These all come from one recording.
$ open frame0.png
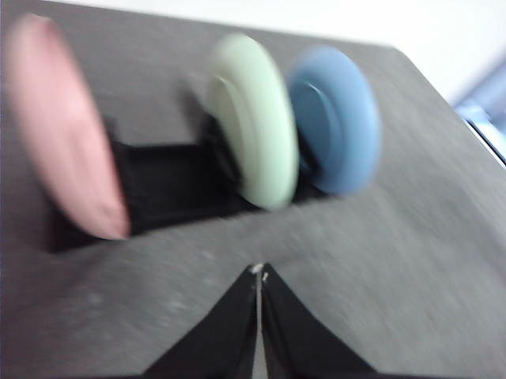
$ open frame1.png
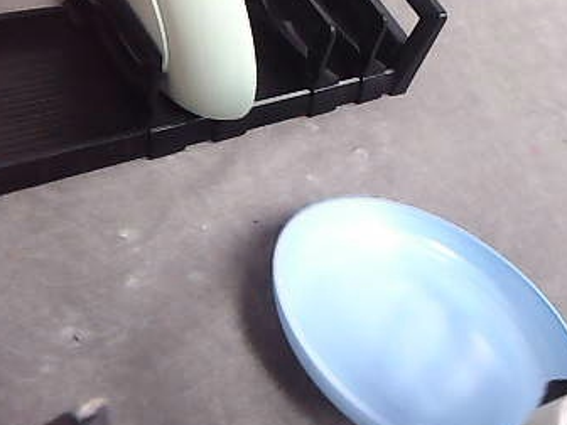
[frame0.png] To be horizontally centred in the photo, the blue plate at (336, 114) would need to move left.
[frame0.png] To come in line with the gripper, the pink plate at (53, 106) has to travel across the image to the right.
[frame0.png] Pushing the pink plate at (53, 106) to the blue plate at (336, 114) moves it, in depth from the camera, farther
